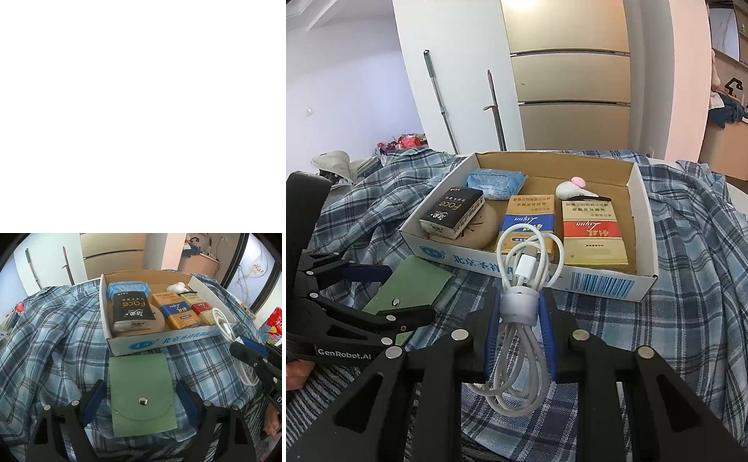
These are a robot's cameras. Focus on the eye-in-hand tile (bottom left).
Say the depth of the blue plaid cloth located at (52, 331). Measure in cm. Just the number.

12.5

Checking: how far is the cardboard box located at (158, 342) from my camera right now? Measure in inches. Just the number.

5.1

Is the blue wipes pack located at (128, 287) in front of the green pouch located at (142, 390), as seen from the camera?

No

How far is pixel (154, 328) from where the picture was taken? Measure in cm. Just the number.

13.9

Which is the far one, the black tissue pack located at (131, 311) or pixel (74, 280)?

pixel (74, 280)

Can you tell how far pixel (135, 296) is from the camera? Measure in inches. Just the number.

5.3

